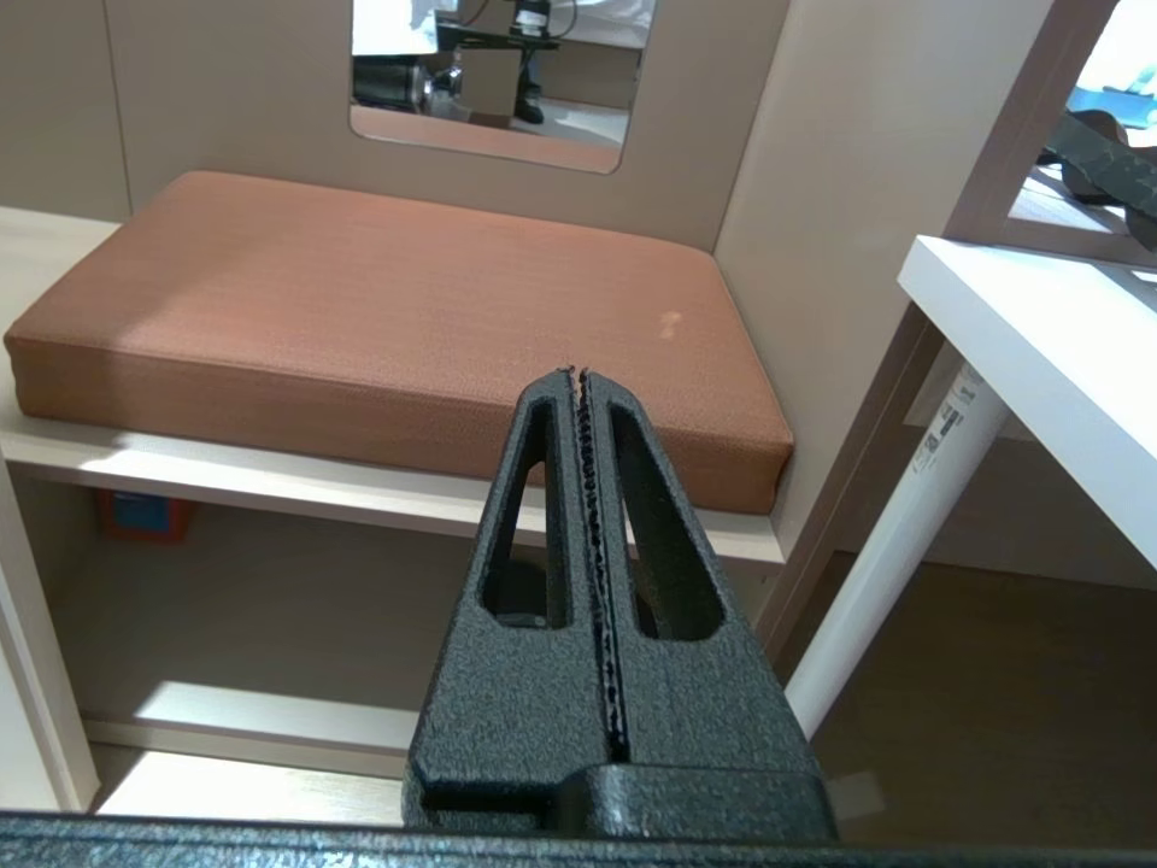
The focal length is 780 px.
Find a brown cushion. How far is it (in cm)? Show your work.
Location: (400, 291)
Edge pixels: (56, 281), (776, 397)
Apparent size = √((776 - 56)² + (397 - 281)²) = 729 px
Real size ≈ 66.9 cm
Distance = focal length × real size / apparent size = 780 × 66.9 / 729 = 71.6 cm
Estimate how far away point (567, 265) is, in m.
0.90
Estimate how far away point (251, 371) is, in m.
0.65
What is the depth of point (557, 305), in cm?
81.0
